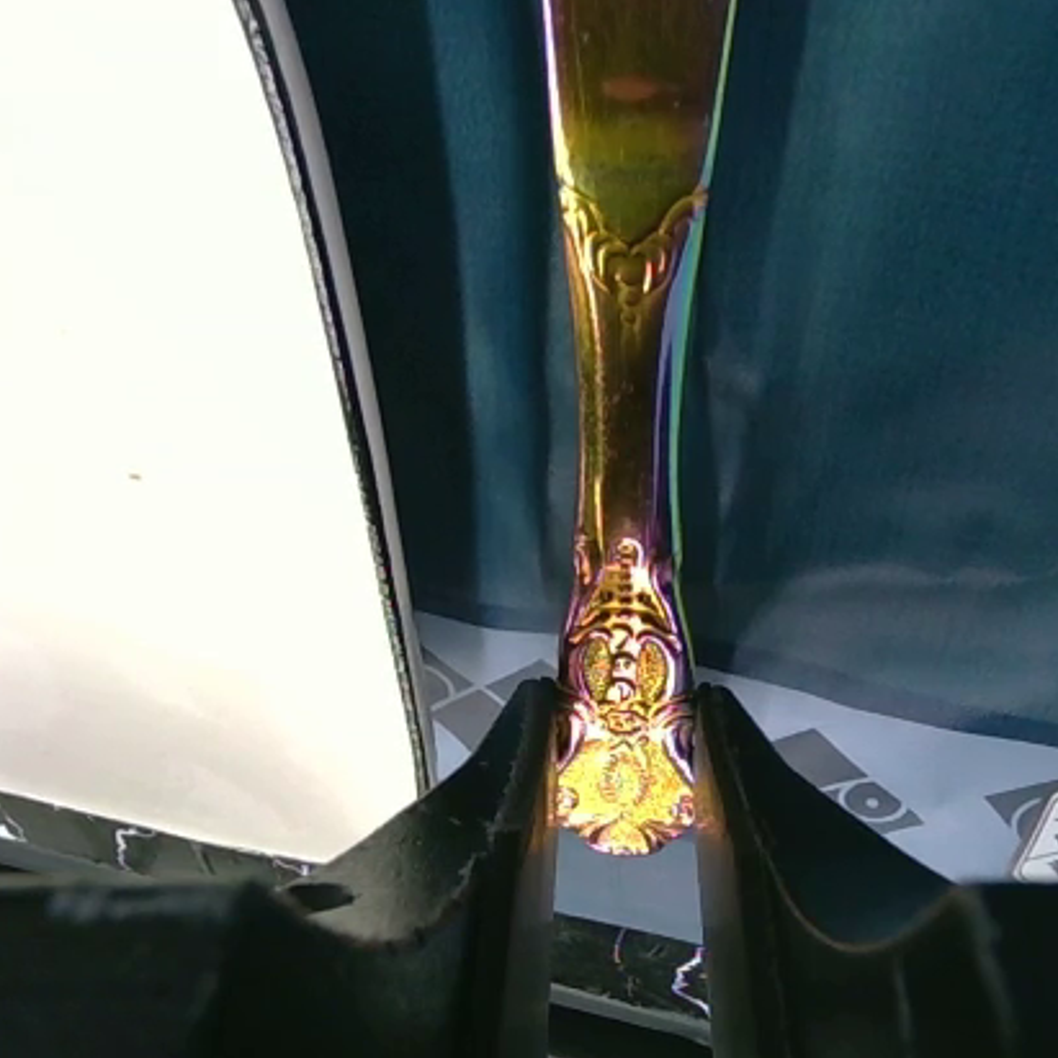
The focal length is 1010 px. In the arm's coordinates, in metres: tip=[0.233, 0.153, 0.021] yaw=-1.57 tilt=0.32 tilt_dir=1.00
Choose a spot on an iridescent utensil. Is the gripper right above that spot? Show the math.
Iridescent utensil: at (639, 19)
Spot straight below the gripper: (628, 708)
Error right in the image ≈ 0.002 m
Error up in the image ≈ 0.091 m
Image right, in the arm's axes = (cos(yaw), sin(yaw)) = (cos(-1.57), sin(-1.57)) = (0.001, -1.000)
Image up, in the arm's axes = (-sin(yaw), cos(yaw)) = (1.000, 0.001)
Move = error right · image right + error up · image up = 0.002 · (0.001, -1.000) + 0.091 · (1.000, 0.001) = (0.091, -0.002) m
Goal = tip + move = (0.233, 0.153) + (0.091, -0.002) = (0.324, 0.151) m
Length of the move = √(0.091² + (-0.002)²) = 0.091 m
Lined up (within 0.02 m)? 0.091 ≥ 0.02, so no
